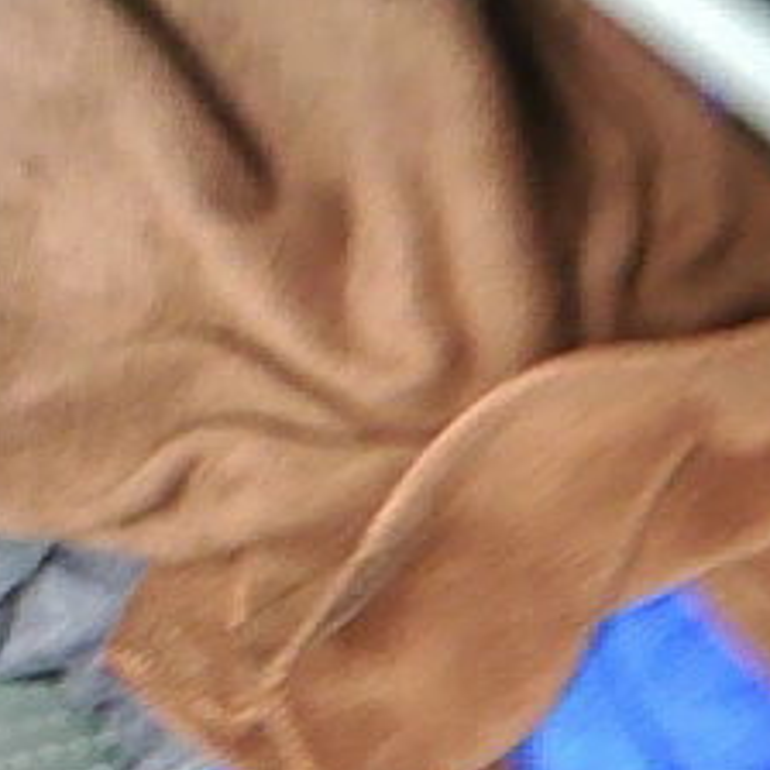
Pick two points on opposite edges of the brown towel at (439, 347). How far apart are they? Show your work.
Actual span ≈ 18.8 cm
Edge pixels: (150, 702), (665, 70)
Apparent span = √((665 − 150)² + (702 − 70)²) = 815 px
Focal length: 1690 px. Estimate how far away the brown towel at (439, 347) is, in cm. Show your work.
Distance from the camera = focal length × actual span / apparent span = 1690 × 18.8 / 815 = 39.0 cm
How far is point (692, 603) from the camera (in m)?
0.35
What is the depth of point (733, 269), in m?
0.35
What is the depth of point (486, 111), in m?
0.34
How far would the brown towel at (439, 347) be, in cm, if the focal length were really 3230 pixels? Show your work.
Distance from the camera = focal length × actual span / apparent span = 3230 × 18.8 / 815 = 74.5 cm
